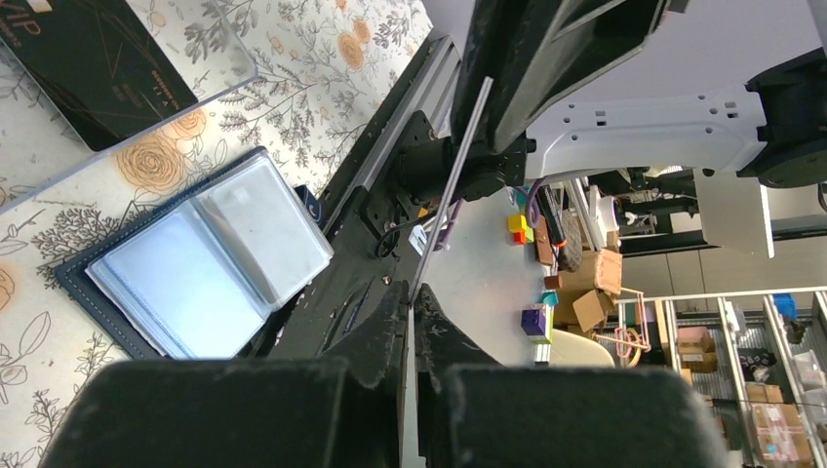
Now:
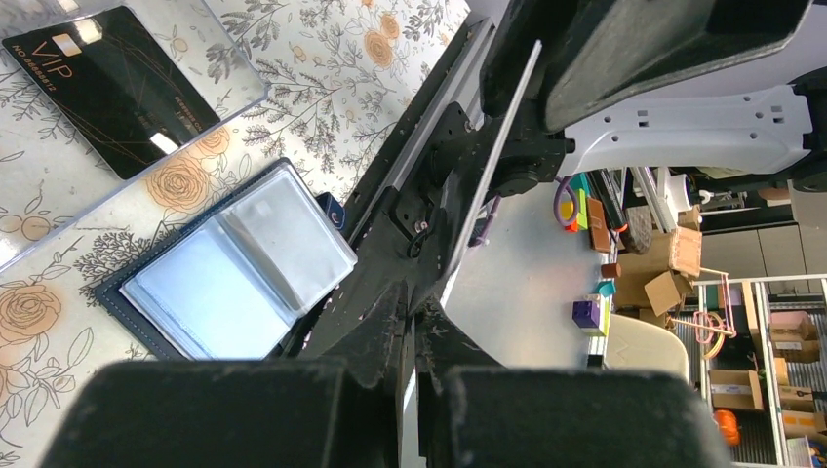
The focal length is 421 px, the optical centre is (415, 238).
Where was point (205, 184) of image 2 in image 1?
[179, 166]
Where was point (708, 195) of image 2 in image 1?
[633, 217]
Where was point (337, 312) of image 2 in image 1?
[310, 308]
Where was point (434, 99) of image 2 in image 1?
[399, 107]
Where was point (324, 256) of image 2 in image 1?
[301, 249]
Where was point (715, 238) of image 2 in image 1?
[631, 260]
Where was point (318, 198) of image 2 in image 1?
[296, 189]
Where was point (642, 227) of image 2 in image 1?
[573, 246]
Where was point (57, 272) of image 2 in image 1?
[11, 248]
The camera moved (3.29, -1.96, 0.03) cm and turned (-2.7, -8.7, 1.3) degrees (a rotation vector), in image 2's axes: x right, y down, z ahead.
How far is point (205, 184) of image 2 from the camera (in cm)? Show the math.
In image 1: (179, 166)
Lens distortion: small
Corrected for the turn = (179, 166) rotated by (2.7, 8.7, -1.3) degrees = (254, 155)
Disparity in x = 254 - 205 = 49 px
Pixels from centre = 254 - 415 = -161 px
Depth = (focal length * move right - pixels from centre * move ahead) / disparity = (421 * 3.29 - (-161) * 0.03) / 49 = (1385.09 - (-4.83)) / 49 = 1389.92 / 49 = 28.4 cm
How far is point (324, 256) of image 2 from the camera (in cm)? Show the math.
In image 1: (301, 249)
Lens distortion: small
Corrected for the turn = (301, 249) rotated by (2.7, 8.7, -1.3) degrees = (367, 231)
Disparity in x = 367 - 324 = 43 px
Pixels from centre = 367 - 415 = -48 px
Depth = (focal length * move right - pixels from centre * move ahead) / disparity = (421 * 3.29 - (-48) * 0.03) / 43 = (1385.09 - (-1.44)) / 43 = 1386.53 / 43 = 32.2 cm
